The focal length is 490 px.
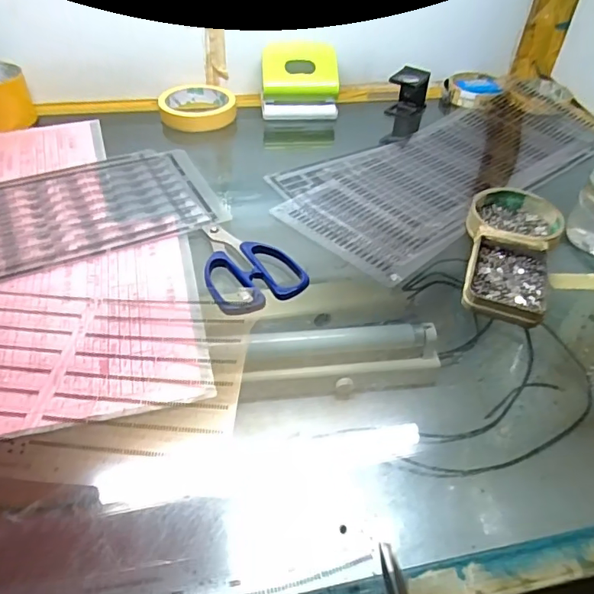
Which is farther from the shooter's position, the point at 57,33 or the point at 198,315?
the point at 57,33

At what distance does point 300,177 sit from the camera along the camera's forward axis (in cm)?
53.5

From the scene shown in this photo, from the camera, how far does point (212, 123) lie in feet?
2.089

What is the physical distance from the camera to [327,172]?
0.548 meters

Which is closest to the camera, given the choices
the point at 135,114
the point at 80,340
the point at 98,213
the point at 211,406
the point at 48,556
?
the point at 48,556

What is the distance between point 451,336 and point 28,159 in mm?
533

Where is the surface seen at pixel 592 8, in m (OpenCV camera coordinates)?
(0.406, -0.397, 0.675)

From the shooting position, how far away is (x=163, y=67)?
65.4cm

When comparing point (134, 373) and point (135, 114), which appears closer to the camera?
point (134, 373)

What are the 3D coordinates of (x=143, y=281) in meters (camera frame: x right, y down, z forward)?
(-0.126, -0.013, 0.404)

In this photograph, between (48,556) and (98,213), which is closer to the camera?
(48,556)

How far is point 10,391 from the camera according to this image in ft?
1.057

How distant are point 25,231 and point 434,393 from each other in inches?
17.45

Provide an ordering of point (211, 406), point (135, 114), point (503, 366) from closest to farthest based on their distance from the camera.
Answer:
point (211, 406)
point (503, 366)
point (135, 114)

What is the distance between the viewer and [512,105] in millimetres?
677

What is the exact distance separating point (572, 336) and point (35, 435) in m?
0.589

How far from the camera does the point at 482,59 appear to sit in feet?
2.447

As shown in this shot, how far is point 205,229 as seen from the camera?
455mm

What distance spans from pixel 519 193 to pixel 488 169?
0.091 meters

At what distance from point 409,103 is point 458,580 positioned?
1.986 ft

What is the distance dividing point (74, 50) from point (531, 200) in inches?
22.35

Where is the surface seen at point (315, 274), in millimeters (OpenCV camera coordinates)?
(27, -32, 697)

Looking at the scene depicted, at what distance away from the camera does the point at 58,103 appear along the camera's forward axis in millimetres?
633
